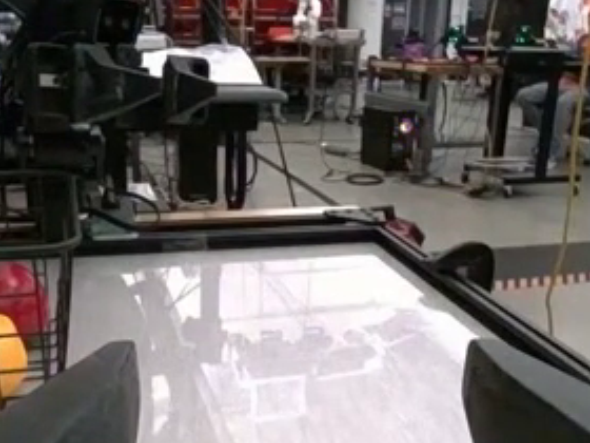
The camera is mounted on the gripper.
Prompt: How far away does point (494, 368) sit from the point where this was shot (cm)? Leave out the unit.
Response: 10

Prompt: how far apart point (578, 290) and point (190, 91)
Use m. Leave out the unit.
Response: 2.74

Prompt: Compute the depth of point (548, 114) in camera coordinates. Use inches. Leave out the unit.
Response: 180

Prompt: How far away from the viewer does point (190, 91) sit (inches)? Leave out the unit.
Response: 23

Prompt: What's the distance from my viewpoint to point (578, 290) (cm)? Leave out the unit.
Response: 297

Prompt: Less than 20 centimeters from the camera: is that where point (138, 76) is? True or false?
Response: false

